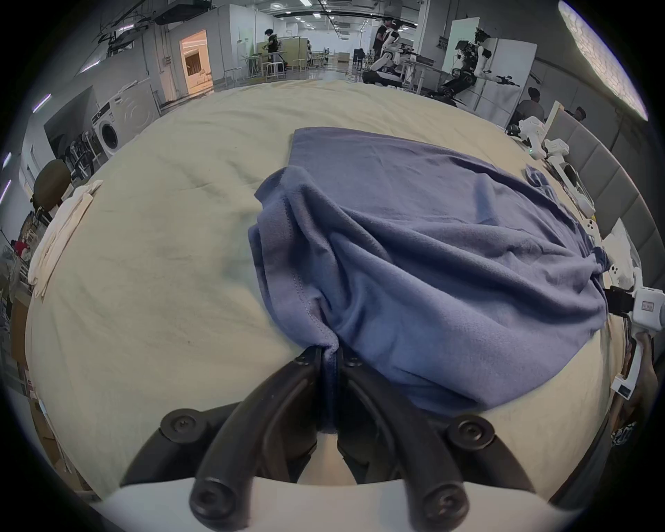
Does the gap between the lens and the surface at (478,306) exceed 7 inches? No
Compared with the surface at (484,217), is the surface at (217,159) farther from the camera? Yes
Give me the depth of the surface at (396,175). Measure in inches. Use a full sentence. From where the picture was taken, the surface at (396,175) is about 6.9 inches away.
How far from the surface at (484,217) is the surface at (421,222), in inches? Use a full sentence. The straight-line distance between the surface at (421,222) and the surface at (484,217) is 3.4 inches.
